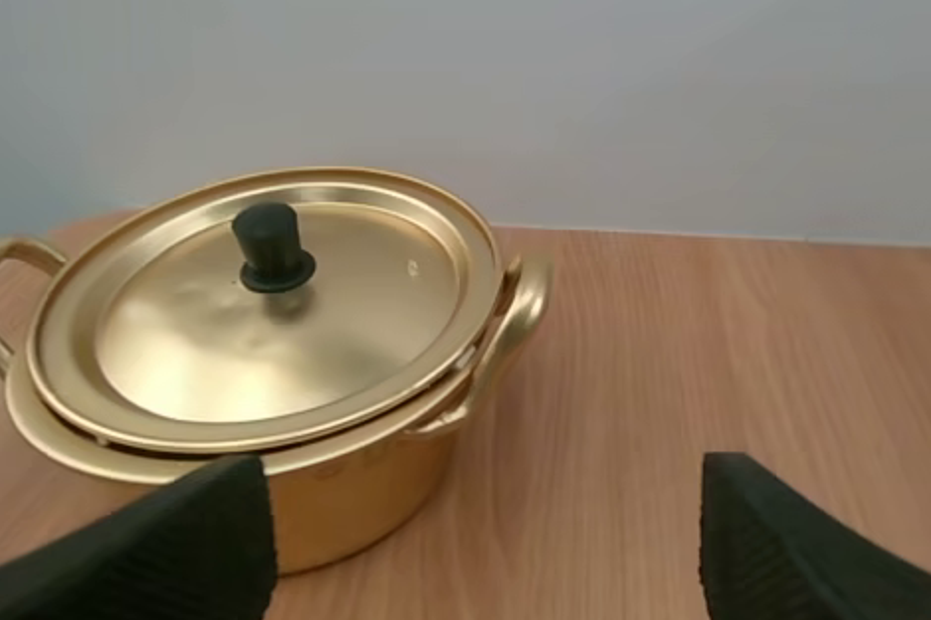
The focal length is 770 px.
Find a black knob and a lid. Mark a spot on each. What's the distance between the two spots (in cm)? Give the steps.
Black knob: at (280, 264), depth ≈ 27.3 cm
Lid: at (274, 308), depth ≈ 26.8 cm
Difference in the image plane ≈ 1.5 cm
Depth difference = 27.3 - 26.8 = 0.5 cm
Total distance = √(difference in the image plane² + depth difference²) = √(1.5² + 0.5²) = 1.6 cm
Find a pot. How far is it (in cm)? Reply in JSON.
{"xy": [319, 321], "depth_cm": 26.3}
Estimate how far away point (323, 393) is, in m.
0.24
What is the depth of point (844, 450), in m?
0.33
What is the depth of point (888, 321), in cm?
41.1
